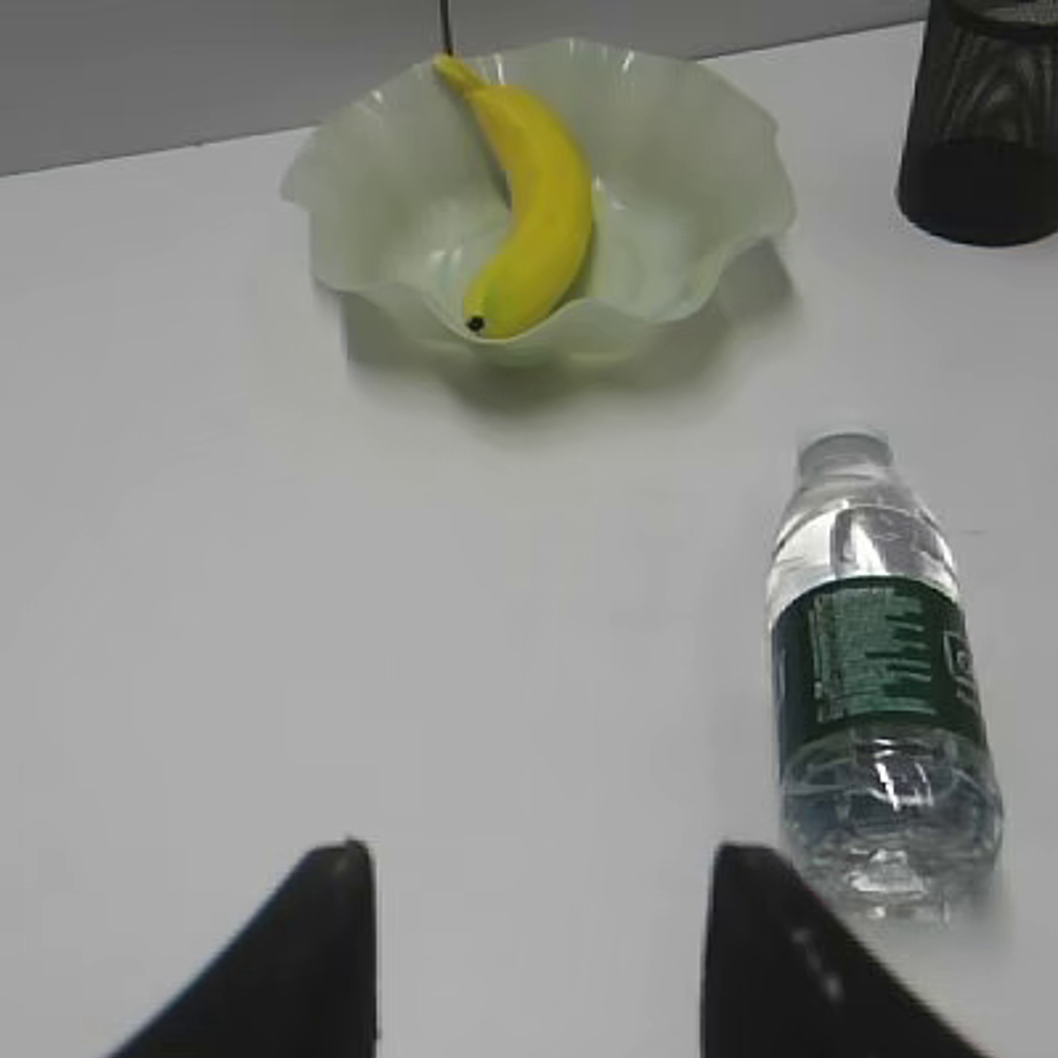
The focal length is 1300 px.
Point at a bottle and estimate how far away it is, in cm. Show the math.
Location: (886, 775)
Edges: (775, 680), (971, 667)
Apparent size = √((971 - 775)² + (680 - 667)²) = 196 px
True size ≈ 5.4 cm
Distance from the camera = focal length · true size / apparent size = 1300 · 5.4 / 196 = 35.8 cm
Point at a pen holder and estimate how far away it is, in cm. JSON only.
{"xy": [1011, 86], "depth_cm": 53.0}
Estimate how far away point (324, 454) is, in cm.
52.2
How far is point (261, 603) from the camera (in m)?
0.471
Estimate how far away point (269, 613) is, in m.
0.468
